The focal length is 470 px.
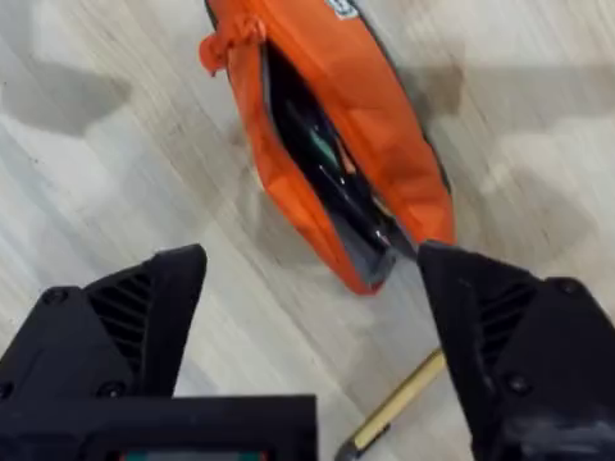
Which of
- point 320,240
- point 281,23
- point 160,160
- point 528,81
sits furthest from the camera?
point 160,160

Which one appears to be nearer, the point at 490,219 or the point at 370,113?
the point at 370,113

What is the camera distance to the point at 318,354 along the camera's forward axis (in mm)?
379

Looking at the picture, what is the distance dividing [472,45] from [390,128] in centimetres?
10.9

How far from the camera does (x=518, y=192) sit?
0.32 m

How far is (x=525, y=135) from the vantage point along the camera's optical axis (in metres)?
0.31

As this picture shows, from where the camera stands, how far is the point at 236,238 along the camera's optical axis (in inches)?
14.13

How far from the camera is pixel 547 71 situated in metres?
0.29

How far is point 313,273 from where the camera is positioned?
359mm

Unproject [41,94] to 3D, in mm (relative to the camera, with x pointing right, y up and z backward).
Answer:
(-197, 101, -346)

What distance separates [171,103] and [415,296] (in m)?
0.23

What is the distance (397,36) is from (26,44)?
0.26 m

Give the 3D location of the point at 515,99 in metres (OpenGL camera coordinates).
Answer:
(0.135, 0.085, -0.301)

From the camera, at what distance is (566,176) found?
1.022ft

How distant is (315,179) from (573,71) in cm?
18.2

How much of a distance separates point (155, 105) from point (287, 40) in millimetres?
158

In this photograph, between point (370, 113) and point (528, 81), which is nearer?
point (370, 113)

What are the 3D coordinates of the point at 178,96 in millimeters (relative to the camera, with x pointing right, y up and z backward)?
(-92, 95, -332)

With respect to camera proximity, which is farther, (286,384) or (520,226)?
(286,384)

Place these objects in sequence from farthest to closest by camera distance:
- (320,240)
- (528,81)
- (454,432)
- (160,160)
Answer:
1. (454,432)
2. (160,160)
3. (528,81)
4. (320,240)

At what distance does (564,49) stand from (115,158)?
316 mm

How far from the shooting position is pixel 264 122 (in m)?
0.23

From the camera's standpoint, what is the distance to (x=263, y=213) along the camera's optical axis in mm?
350
